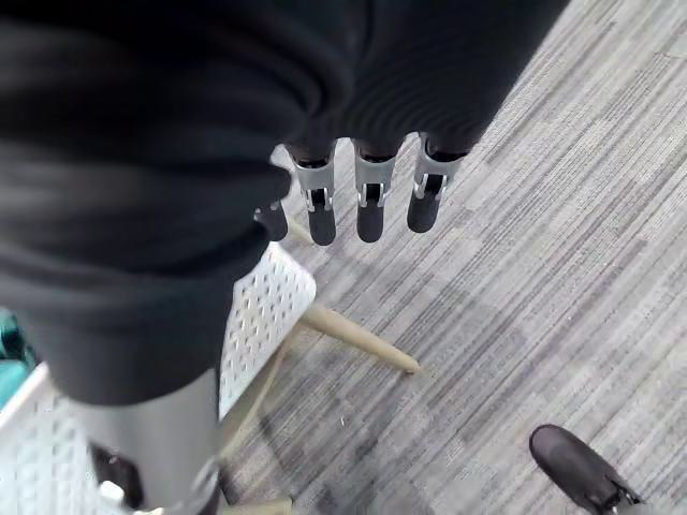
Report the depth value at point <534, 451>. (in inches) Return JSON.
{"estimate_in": 18.3}
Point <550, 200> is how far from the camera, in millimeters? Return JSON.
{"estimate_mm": 571}
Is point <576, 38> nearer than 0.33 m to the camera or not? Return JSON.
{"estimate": false}
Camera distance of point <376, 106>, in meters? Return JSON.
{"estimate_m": 0.074}
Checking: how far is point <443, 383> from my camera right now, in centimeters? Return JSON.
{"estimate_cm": 53.4}
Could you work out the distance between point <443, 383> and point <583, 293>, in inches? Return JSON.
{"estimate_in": 9.7}
